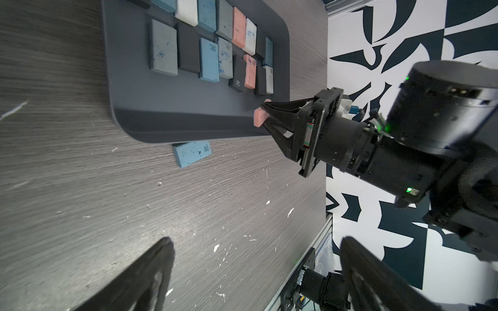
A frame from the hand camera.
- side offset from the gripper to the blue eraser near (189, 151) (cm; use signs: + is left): +7.7
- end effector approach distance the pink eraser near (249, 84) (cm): 23.7
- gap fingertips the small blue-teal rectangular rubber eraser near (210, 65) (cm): 20.5
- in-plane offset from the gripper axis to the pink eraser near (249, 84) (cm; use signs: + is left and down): (+0.6, -4.8)
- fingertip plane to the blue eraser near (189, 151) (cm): 12.3
